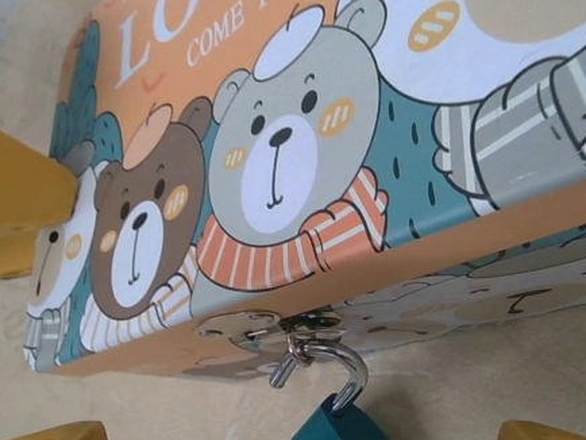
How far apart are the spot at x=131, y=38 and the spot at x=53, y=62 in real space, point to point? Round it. 14 inches.
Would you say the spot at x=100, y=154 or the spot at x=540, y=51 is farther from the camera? The spot at x=100, y=154.
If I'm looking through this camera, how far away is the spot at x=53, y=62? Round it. 18 inches.
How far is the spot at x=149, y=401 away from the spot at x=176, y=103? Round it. 6 inches.
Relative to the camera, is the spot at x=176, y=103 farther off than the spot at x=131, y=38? No.
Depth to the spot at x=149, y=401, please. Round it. 9 inches.
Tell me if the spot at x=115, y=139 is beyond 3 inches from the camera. Yes.
